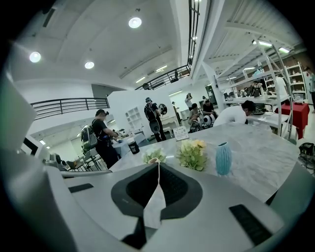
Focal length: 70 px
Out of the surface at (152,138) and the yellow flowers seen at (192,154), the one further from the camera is the surface at (152,138).
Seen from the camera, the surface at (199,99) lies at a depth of fourteen feet.
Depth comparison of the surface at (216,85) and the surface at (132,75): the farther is the surface at (132,75).
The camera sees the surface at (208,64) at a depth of six feet.
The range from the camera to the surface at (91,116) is ten feet.
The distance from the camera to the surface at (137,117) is twelve feet.
